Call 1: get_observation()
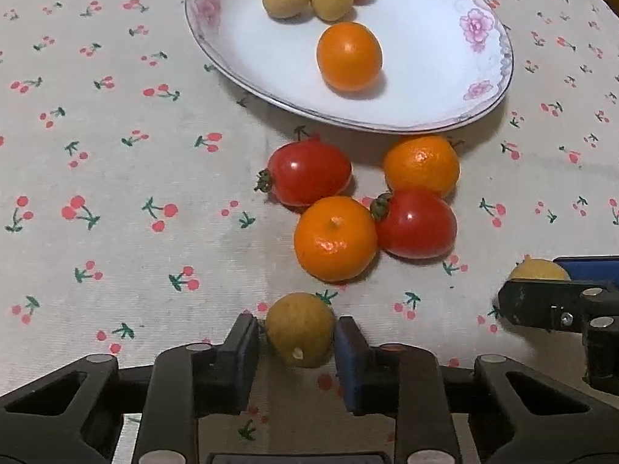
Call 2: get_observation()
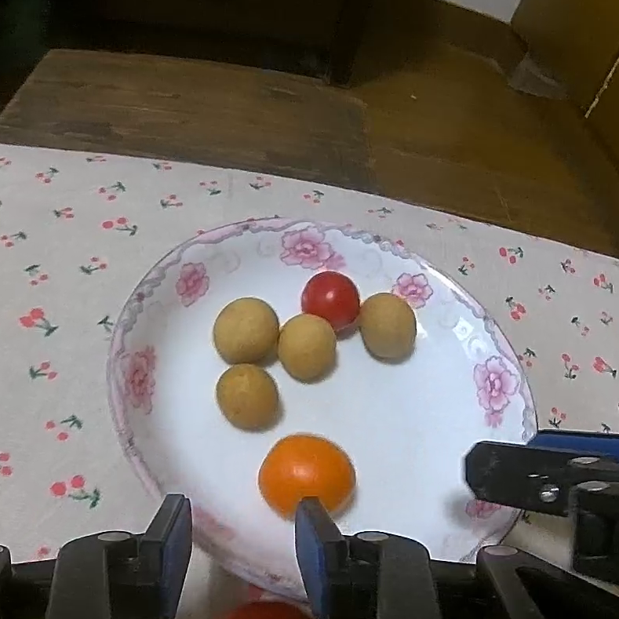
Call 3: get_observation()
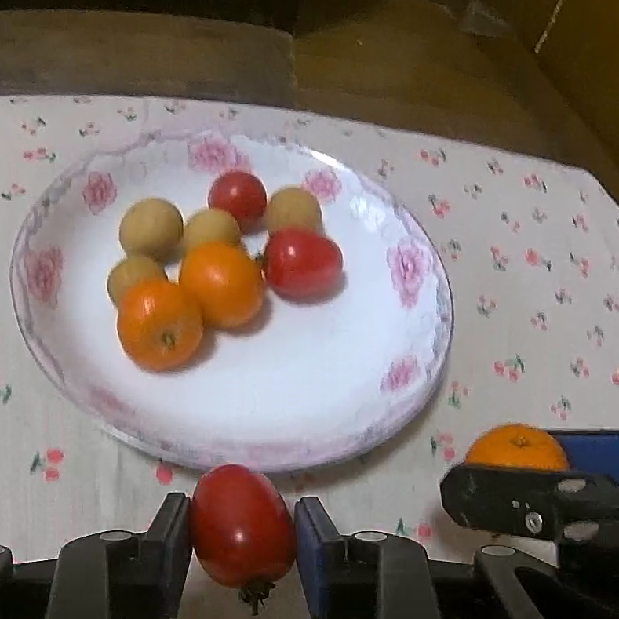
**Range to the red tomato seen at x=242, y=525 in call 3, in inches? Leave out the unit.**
5.8

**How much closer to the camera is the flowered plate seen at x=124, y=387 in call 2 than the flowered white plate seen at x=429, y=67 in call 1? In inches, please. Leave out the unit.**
1.3

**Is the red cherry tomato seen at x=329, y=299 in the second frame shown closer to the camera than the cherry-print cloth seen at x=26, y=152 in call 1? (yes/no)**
no

